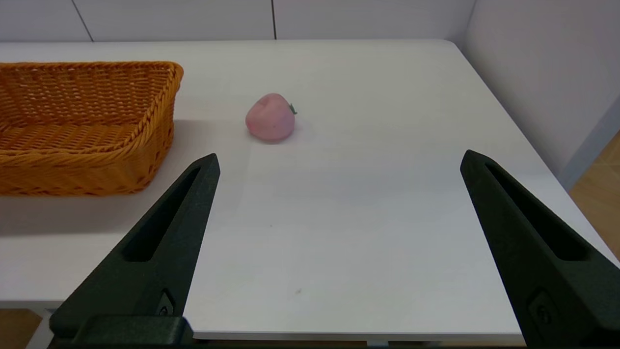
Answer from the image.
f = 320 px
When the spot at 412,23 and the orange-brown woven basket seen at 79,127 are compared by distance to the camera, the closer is the orange-brown woven basket seen at 79,127.
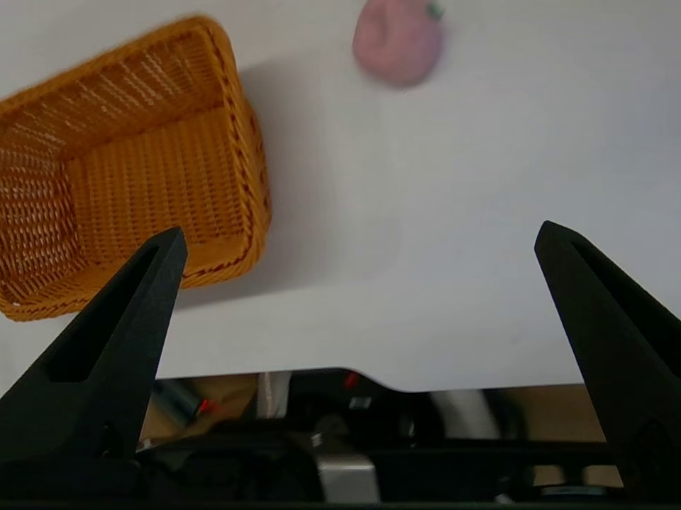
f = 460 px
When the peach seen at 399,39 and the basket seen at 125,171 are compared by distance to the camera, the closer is the peach.
